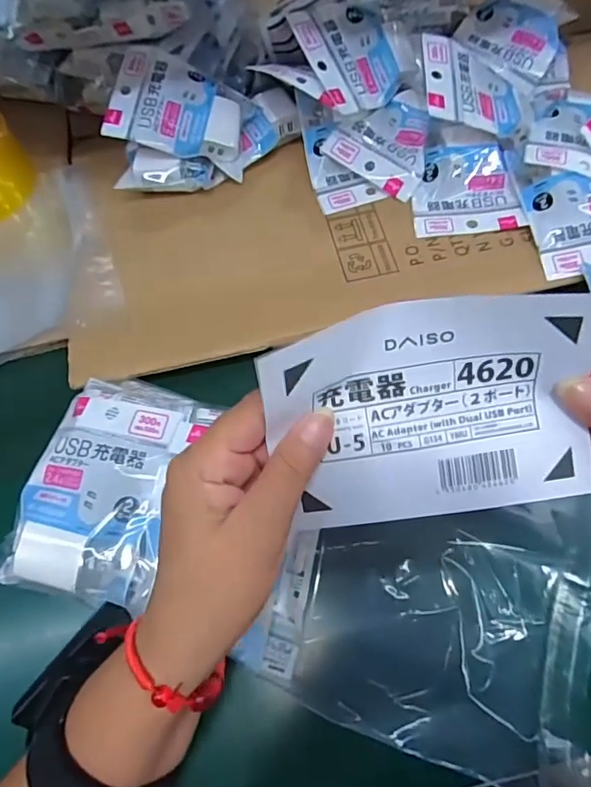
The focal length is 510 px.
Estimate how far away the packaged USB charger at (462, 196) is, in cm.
45.8
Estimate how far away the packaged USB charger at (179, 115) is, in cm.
47.9
